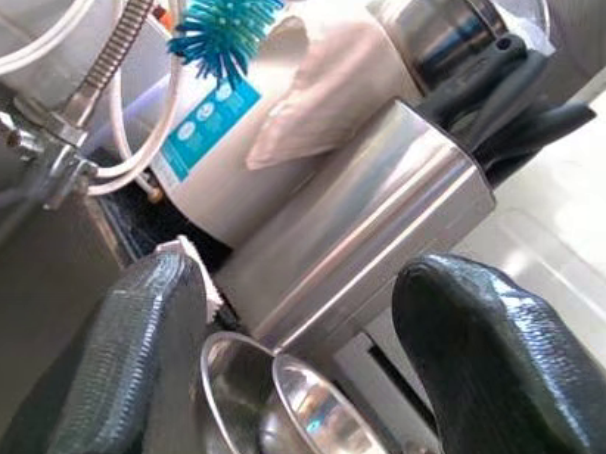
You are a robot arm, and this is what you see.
Camera distance of the spot at pixel (415,67) in millimeters?
=> 530 mm
What's the depth to the spot at pixel (412,179) in millimeters?
=> 468 mm
How far away from the viewer does the spot at pixel (130,323) sit in millimeters?
=> 69 mm
Which is further off, the spot at pixel (543,376) or the spot at pixel (558,174)?
=> the spot at pixel (558,174)
Find the distance between the spot at pixel (446,263) and the camera. Measure in millimeters.
=> 92 mm
Less than 100 mm between the lens and the spot at pixel (500,282)?
=> yes
Measure how far the spot at pixel (130,323) and the spot at pixel (543,376) are from each other. Measure in millimeters.
=> 46 mm
